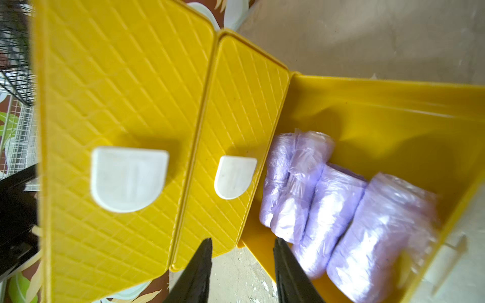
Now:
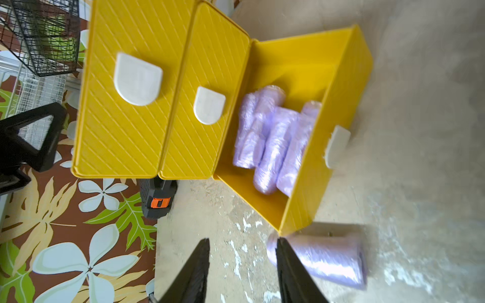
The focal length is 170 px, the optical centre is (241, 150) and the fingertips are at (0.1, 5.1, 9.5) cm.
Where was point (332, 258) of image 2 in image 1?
out of view
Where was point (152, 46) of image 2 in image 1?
[151, 119]
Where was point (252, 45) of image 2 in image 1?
[292, 79]
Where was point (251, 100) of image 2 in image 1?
[283, 144]
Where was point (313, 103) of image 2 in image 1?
[396, 180]
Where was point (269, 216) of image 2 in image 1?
out of view
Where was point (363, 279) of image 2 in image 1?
out of view
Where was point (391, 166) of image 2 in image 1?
out of view
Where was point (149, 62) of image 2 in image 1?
[146, 147]
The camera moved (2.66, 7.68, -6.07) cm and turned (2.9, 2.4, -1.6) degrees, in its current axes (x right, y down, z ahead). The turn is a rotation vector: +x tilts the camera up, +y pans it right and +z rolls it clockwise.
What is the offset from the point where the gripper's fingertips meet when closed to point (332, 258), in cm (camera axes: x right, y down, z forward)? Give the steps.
Match in image 1: out of view, so can't triangulate
Depth by eye ≈ 16.2 cm
Right of the camera ≈ 8.7 cm
Down from the camera ≈ 9.6 cm
From the fingertips = (right, down, depth) - fingertips = (8.7, 9.6, 16.2) - (0.1, 5.1, 9.5) = (8.6, 4.5, 6.7) cm
Between the fingers? no
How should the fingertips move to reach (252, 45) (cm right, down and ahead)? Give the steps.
Match in image 1: (292, 79)
Lens distortion: small, but non-square pixels can throw off triangulation
Depth by eye ≈ 22.8 cm
Right of the camera ≈ 1.5 cm
Down from the camera ≈ -13.2 cm
From the fingertips = (right, down, depth) - fingertips = (1.5, -13.2, 22.8) - (0.1, 5.1, 9.5) = (1.4, -18.3, 13.3) cm
Between the fingers? no
